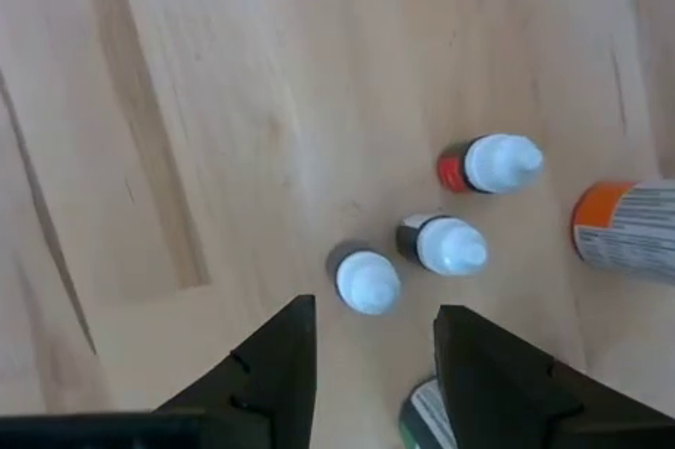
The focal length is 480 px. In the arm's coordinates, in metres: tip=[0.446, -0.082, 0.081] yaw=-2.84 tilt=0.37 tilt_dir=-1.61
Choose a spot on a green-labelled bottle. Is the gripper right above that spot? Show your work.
Green-labelled bottle: at (427, 426)
Where the gripper would land: (362, 303)
Offset right in the picture ≈ 0.025 m
Offset up in the picture ≈ -0.043 m
Picture right, in the arm's axes = (cos(yaw), sin(yaw)) = (cos(-2.84), sin(-2.84)) = (-0.955, -0.297)
Picture up, in the arm's axes = (-sin(yaw), cos(yaw)) = (0.297, -0.955)
Move = offset right × picture right + offset up × picture up = 0.025 × (-0.955, -0.297) + (-0.043) × (0.297, -0.955) = (-0.037, 0.034) m
Target = tip + move = (0.446, -0.082) + (-0.037, 0.034) = (0.409, -0.048) m
Distance to move = √((-0.037)² + 0.034²) = 0.050 m
Lined up (within 0.02 m)? 0.050 ≥ 0.02, so no
